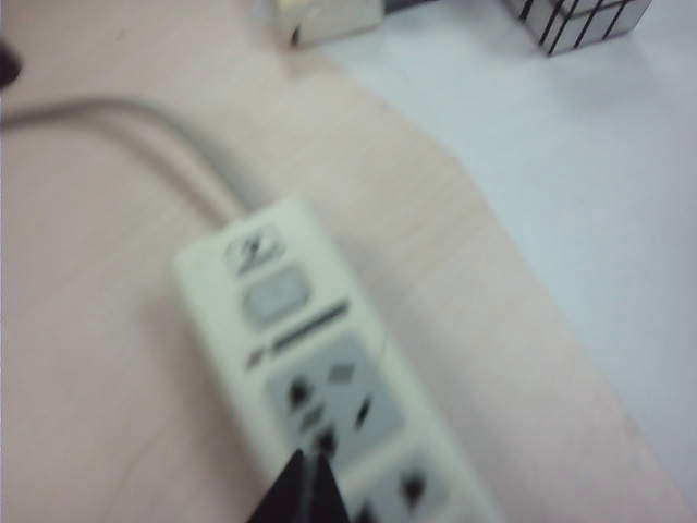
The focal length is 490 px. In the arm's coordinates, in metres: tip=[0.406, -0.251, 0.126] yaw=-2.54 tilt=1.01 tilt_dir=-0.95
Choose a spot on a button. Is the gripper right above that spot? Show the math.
Button: at (279, 294)
Spot straight below the gripper: (334, 494)
Offset right in the image ≈ -0.020 m
Offset up in the image ≈ 0.060 m
Image right, in the arm's axes = (cos(yaw), sin(yaw)) = (cos(-2.54), sin(-2.54)) = (-0.824, -0.566)
Image up, in the arm's axes = (-sin(yaw), cos(yaw)) = (0.566, -0.824)
Move = offset right × image right + offset up × image up = -0.020 × (-0.824, -0.566) + 0.060 × (0.566, -0.824) = (0.050, -0.038) m
Goal = tip + move = (0.406, -0.251) + (0.050, -0.038) = (0.456, -0.289) m
Length of the move = √(0.050² + (-0.038)²) = 0.063 m
Lined up (within 0.02 m)? 0.063 ≥ 0.02, so no
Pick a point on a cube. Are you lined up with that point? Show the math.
Cube: at (562, 26)
Spot straight below the gripper: (334, 494)
Offset right in the image ≈ 0.110 m
Offset up in the image ≈ 0.222 m
Image right, in the arm's axes = (cos(yaw), sin(yaw)) = (cos(-2.54), sin(-2.54)) = (-0.824, -0.566)
Image up, in the arm's axes = (-sin(yaw), cos(yaw)) = (0.566, -0.824)
Move = offset right × image right + offset up × image up = 0.110 × (-0.824, -0.566) + 0.222 × (0.566, -0.824) = (0.035, -0.245) m
Goal = tip + move = (0.406, -0.251) + (0.035, -0.245) = (0.441, -0.496) m
Length of the move = √(0.035² + (-0.245)²) = 0.247 m
Lined up (within 0.02 m)? 0.247 ≥ 0.02, so no
